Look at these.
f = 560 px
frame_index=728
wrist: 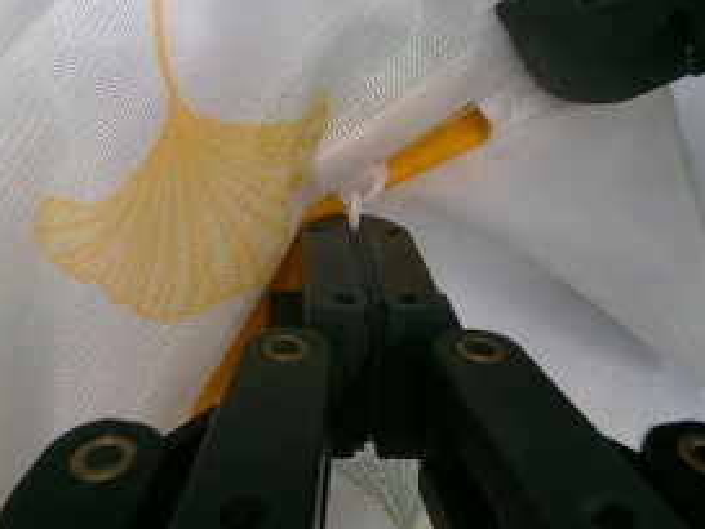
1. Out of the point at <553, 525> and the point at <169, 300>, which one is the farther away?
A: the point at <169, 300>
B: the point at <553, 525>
A
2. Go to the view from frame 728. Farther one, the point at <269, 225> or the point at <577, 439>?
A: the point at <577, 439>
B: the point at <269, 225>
B
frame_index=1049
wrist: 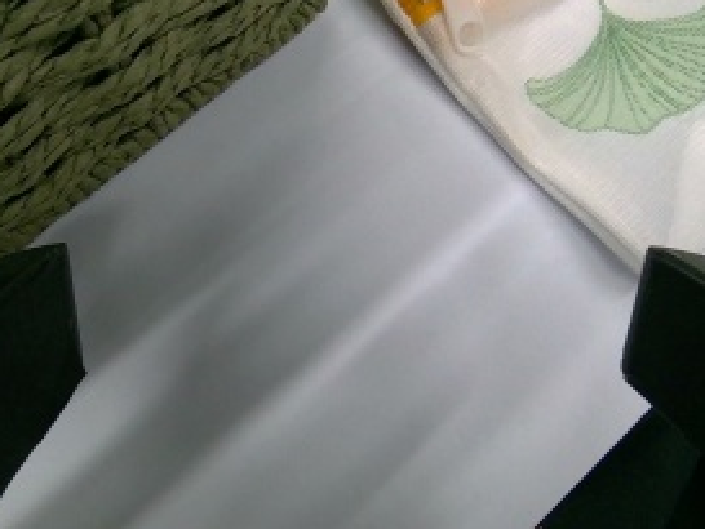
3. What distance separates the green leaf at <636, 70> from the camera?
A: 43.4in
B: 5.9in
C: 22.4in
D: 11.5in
B
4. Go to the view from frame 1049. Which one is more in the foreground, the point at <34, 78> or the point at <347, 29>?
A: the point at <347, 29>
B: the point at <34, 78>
B
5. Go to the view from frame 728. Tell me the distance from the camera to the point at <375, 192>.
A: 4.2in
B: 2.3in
A
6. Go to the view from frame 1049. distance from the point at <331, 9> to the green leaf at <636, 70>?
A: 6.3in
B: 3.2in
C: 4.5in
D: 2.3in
B
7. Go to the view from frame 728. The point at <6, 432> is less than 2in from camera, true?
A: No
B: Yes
A
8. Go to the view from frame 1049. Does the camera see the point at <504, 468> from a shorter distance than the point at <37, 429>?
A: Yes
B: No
B
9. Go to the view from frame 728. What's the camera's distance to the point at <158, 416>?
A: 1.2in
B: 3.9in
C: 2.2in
B
